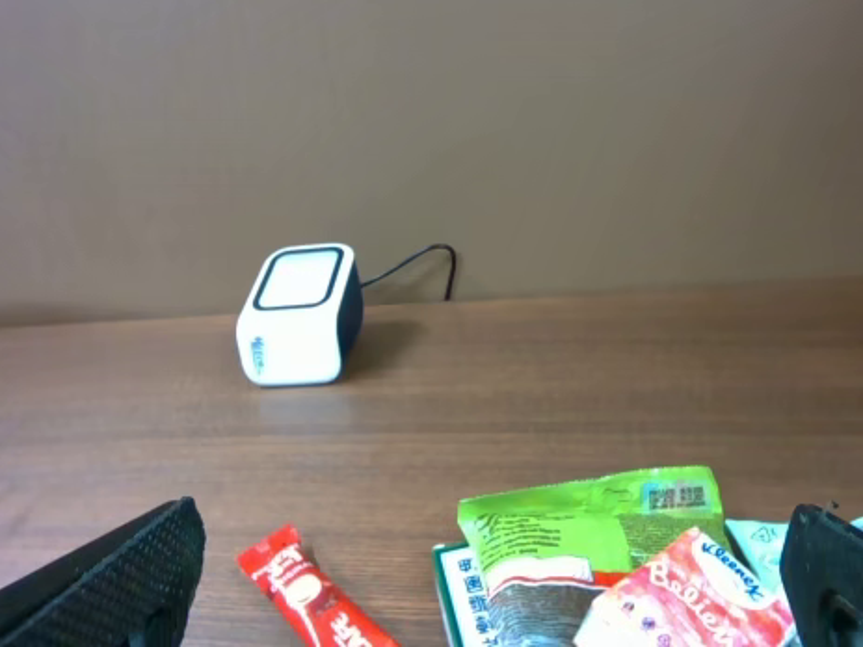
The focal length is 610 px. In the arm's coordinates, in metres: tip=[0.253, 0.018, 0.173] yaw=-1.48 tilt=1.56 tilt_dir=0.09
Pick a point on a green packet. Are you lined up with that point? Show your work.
Green packet: pixel (562, 536)
Where the gripper would land if it went straight down: below the image
Offset right in the image ≈ 0.017 m
Offset up in the image ≈ 0.136 m
Image right, in the arm's axes = (cos(yaw), sin(yaw)) = (cos(-1.48), sin(-1.48)) = (0.091, -0.996)
Image up, in the arm's axes = (-sin(yaw), cos(yaw)) = (0.996, 0.091)
Move = offset right × image right + offset up × image up = 0.017 × (0.091, -0.996) + 0.136 × (0.996, 0.091) = (0.137, -0.005) m
Goal = tip + move = (0.253, 0.018) + (0.137, -0.005) = (0.390, 0.013) m
Distance to move = √(0.137² + (-0.005)²) = 0.137 m
Lined up (within 0.02 m)? 0.137 ≥ 0.02, so no
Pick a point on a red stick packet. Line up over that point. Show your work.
Red stick packet: pixel (305, 612)
Where the gripper would land if it went straight down: below the image
Offset right in the image ≈ -0.109 m
Offset up in the image ≈ 0.129 m
Image right, in the arm's axes = (cos(yaw), sin(yaw)) = (cos(-1.48), sin(-1.48)) = (0.091, -0.996)
Image up, in the arm's axes = (-sin(yaw), cos(yaw)) = (0.996, 0.091)
Move = offset right × image right + offset up × image up = -0.109 × (0.091, -0.996) + 0.129 × (0.996, 0.091) = (0.119, 0.120) m
Goal = tip + move = (0.253, 0.018) + (0.119, 0.120) = (0.372, 0.138) m
Distance to move = √(0.119² + 0.120²) = 0.169 m
Lined up before the move (within 0.02 m)? 0.169 ≥ 0.02, so no
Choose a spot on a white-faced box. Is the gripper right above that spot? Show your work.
White-faced box: pixel (302, 311)
Where the gripper would land if it went straight down: below the image
Offset right in the image ≈ -0.175 m
Offset up in the image ≈ 0.385 m
Image right, in the arm's axes = (cos(yaw), sin(yaw)) = (cos(-1.48), sin(-1.48)) = (0.091, -0.996)
Image up, in the arm's axes = (-sin(yaw), cos(yaw)) = (0.996, 0.091)
Move = offset right × image right + offset up × image up = -0.175 × (0.091, -0.996) + 0.385 × (0.996, 0.091) = (0.368, 0.209) m
Goal = tip + move = (0.253, 0.018) + (0.368, 0.209) = (0.621, 0.227) m
Distance to move = √(0.368² + 0.209²) = 0.423 m
Lined up (within 0.02 m)? 0.423 ≥ 0.02, so no
